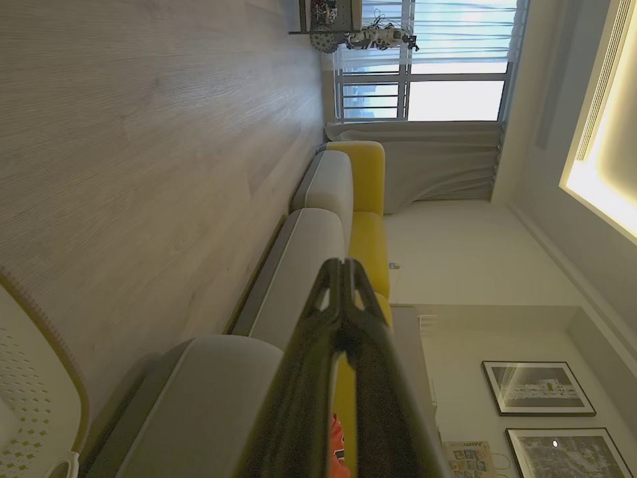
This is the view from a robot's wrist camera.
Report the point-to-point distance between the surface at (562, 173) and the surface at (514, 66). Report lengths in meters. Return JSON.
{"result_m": 1.32}
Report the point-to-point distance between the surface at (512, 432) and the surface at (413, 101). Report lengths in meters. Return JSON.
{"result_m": 3.33}
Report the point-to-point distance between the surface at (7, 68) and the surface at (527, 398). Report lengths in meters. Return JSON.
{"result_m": 2.72}
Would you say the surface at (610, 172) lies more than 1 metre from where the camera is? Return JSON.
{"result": true}
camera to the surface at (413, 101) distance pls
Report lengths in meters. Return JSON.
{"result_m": 3.67}
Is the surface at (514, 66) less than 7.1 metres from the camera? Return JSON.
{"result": true}
